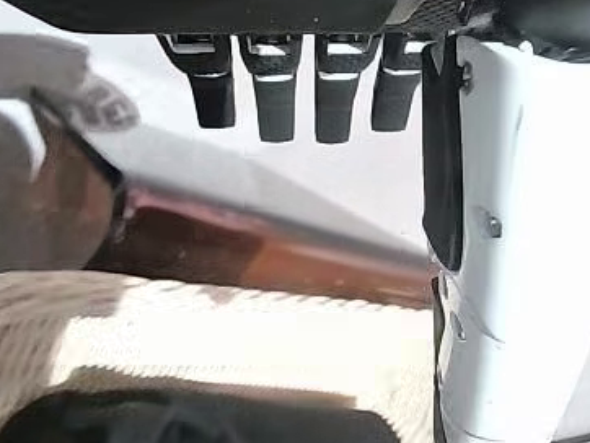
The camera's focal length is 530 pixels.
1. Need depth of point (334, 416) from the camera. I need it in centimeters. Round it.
34 cm
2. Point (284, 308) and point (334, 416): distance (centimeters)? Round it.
12 cm
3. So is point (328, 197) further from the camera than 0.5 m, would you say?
Yes
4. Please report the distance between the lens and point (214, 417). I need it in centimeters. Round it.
28 cm
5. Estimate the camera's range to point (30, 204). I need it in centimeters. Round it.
54 cm
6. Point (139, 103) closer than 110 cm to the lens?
Yes
